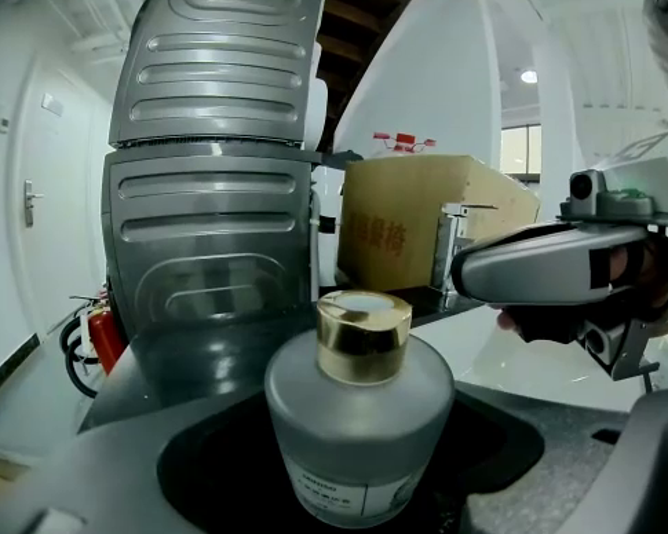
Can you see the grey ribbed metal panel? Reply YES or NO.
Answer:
YES.
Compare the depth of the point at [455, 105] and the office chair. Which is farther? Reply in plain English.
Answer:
I don't see an office chair.
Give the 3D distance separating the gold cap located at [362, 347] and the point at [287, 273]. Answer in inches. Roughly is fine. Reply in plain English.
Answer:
It's about 20 inches.
